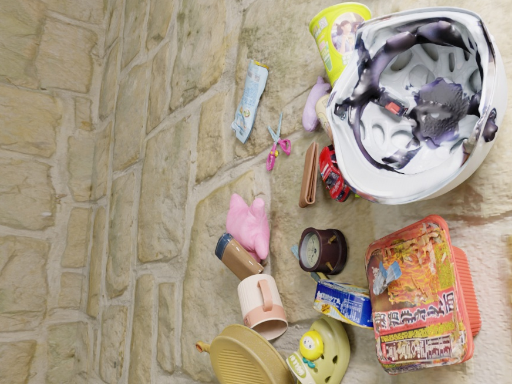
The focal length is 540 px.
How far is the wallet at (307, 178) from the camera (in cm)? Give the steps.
Edge pixels: (314, 141), (305, 207)
Real size parallel to the image plane ≈ 12.4 cm
Size in pixels = √((314 - 305)² + (207 - 141)²) = 67 px
Depth = focal length × real size / size in pixels = 540 × 12.4 / 67 = 99.9 cm
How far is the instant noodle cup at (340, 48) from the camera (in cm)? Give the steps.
Edge pixels: (367, 7), (329, 83)
Real size parallel to the image plane ≈ 14.6 cm
Size in pixels = √((367 - 329)² + (83 - 7)²) = 85 px
Depth = focal length × real size / size in pixels = 540 × 14.6 / 85 = 92.8 cm
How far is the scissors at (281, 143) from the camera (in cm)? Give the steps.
Edge pixels: (281, 112), (268, 170)
Real size parallel to the image plane ≈ 12.9 cm
Size in pixels = √((281 - 268)² + (170 - 112)²) = 59 px
Depth = focal length × real size / size in pixels = 540 × 12.9 / 59 = 118.1 cm
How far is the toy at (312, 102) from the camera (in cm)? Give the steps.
Edge pixels: (324, 78), (305, 130)
Real size parallel to the image plane ≈ 10.6 cm
Size in pixels = √((324 - 305)² + (130 - 78)²) = 55 px
Depth = focal length × real size / size in pixels = 540 × 10.6 / 55 = 104.1 cm
